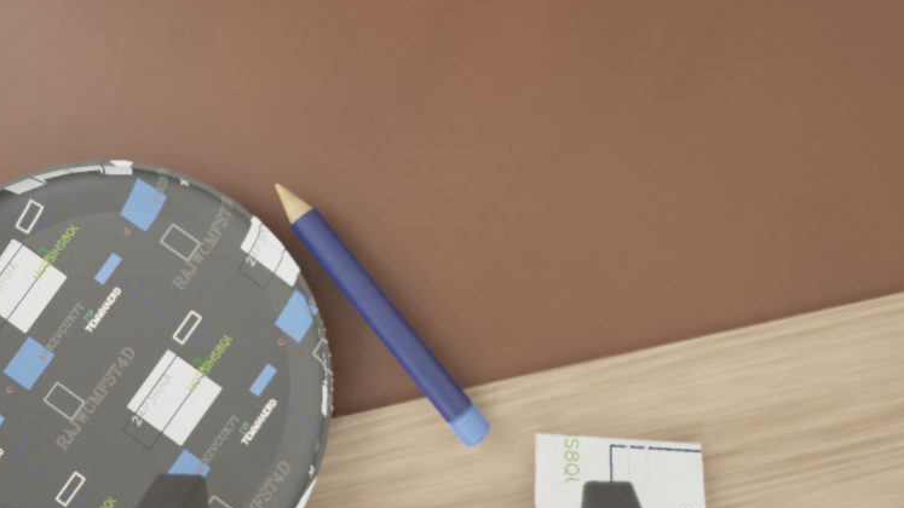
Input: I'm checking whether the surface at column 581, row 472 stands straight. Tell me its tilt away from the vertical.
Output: 75°
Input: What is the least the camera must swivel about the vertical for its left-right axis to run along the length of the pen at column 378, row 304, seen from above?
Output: 51°
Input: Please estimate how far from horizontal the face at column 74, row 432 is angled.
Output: 0°
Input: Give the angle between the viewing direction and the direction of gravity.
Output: 1°
